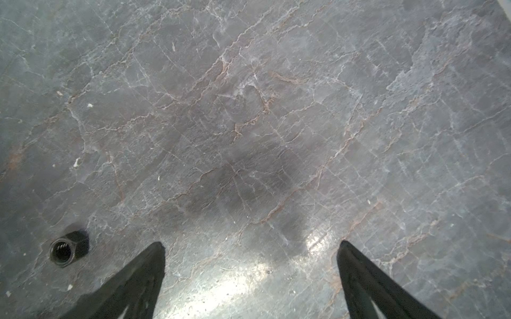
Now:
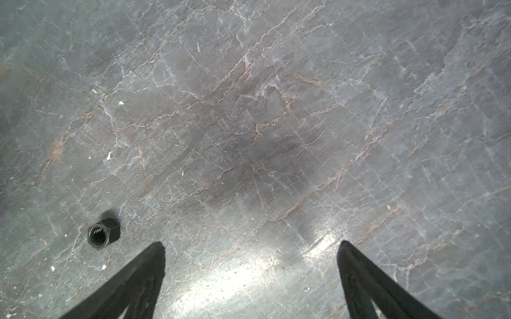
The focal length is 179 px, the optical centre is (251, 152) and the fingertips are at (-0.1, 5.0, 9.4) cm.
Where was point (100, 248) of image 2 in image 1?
[65, 266]
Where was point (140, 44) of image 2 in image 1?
[111, 43]
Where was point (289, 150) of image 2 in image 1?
[269, 149]
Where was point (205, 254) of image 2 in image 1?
[185, 264]
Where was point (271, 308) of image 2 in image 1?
[256, 317]
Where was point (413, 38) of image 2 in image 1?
[383, 38]
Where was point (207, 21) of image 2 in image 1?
[182, 21]
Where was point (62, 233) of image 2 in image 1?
[20, 252]
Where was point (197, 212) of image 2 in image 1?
[175, 219]
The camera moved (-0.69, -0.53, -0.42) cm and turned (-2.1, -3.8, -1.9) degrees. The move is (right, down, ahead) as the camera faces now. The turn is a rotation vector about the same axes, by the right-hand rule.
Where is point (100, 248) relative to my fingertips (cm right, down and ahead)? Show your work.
Same point in image 1: (65, 266)
Lens distortion: small
With the camera's turn undone = (65, 266) rotated by (2.1, 3.8, 1.9) degrees = (88, 245)
Parallax in x = 88 - 100 = -12 px
Pixels from centre = 88 - 251 = -163 px
Depth = (focal length * move right - pixels from centre * move ahead) / parallax = (179 * (-0.69) - (-163) * (-0.42)) / (-12) = (-123.51 - 68.46) / (-12) = -191.97 / (-12) = 16.0 cm
Right of the camera: about -13.5 cm
Down from the camera: about 8.1 cm
Offset = (right, down, depth) - fingertips = (-13.5, 8.1, 16.0) - (-0.1, 5.0, 9.4) = (-13.4, 3.1, 6.6) cm
Is that point where the fingertips would close? no
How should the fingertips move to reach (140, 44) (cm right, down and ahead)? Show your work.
Same point in image 1: (111, 43)
Lens distortion: small
With the camera's turn undone = (111, 43) rotated by (2.1, 3.8, 1.9) degrees = (130, 35)
Parallax in x = 130 - 140 = -10 px
Pixels from centre = 130 - 251 = -121 px
Depth = (focal length * move right - pixels from centre * move ahead) / parallax = (179 * (-0.69) - (-121) * (-0.42)) / (-10) = (-123.51 - 50.82) / (-10) = -174.33 / (-10) = 17.4 cm
Right of the camera: about -10.7 cm
Down from the camera: about -9.9 cm
Offset = (right, down, depth) - fingertips = (-10.7, -9.9, 17.4) - (-0.1, 5.0, 9.4) = (-10.6, -14.9, 8.0) cm
Is that point where the fingertips would close? no
